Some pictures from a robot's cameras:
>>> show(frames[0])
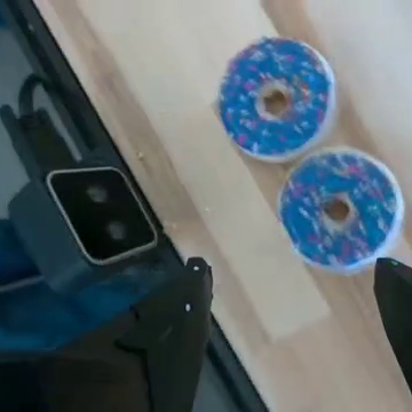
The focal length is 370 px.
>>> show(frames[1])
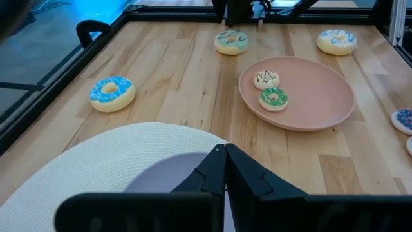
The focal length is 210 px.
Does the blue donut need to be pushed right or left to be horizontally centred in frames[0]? left
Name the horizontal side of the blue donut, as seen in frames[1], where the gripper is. right
